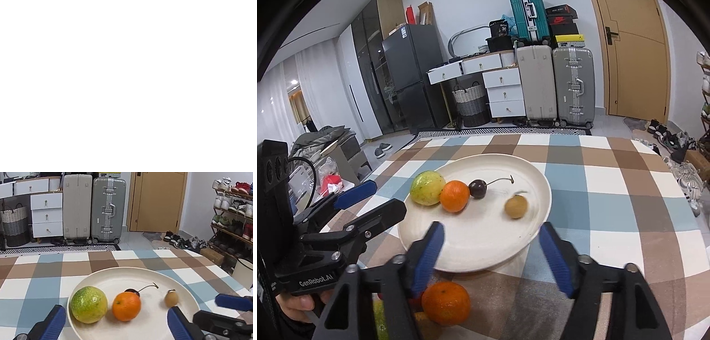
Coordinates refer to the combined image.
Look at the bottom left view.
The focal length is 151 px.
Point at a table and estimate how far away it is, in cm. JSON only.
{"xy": [23, 284], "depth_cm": 25.8}
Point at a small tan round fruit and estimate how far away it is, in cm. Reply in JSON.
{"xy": [171, 299], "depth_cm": 22.7}
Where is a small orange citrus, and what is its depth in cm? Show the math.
Pixel: (127, 306)
Edges: (126, 291), (126, 321)
Apparent size = 321 - 291 = 30 px
True size ≈ 4.1 cm
Distance = focal length * true size / apparent size = 151 * 4.1 / 30 = 20.6 cm
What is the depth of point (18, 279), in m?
0.27
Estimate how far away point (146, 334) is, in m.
0.19
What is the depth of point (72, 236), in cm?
160.0
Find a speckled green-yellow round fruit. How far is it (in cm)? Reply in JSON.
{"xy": [89, 304], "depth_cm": 17.3}
